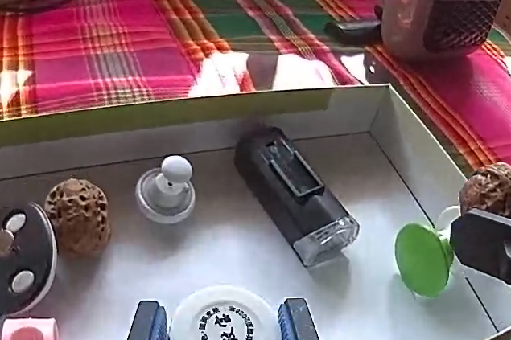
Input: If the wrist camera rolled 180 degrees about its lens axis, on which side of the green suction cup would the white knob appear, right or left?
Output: Right
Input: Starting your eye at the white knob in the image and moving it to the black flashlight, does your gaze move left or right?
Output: Right
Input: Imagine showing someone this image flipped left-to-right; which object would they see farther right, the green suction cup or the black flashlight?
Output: The black flashlight
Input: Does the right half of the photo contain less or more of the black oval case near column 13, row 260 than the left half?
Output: Less
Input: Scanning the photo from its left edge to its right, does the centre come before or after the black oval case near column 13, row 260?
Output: After
